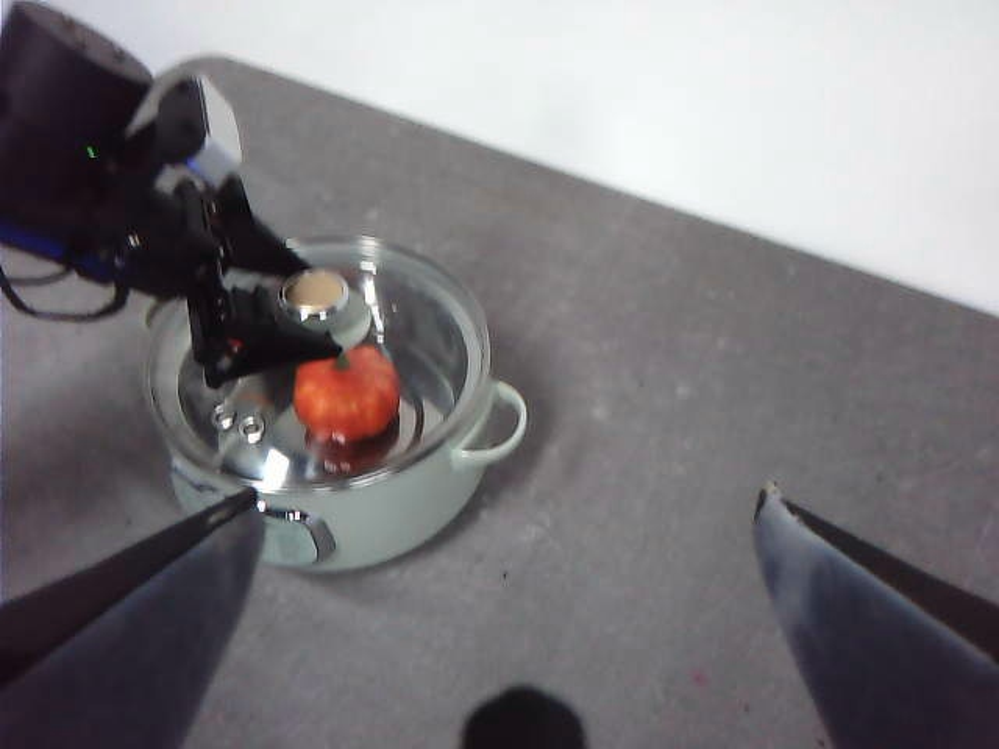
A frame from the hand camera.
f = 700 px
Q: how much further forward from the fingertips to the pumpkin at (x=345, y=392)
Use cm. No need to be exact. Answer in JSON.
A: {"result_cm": 37}
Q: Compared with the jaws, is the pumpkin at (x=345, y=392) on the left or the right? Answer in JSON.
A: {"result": "left"}
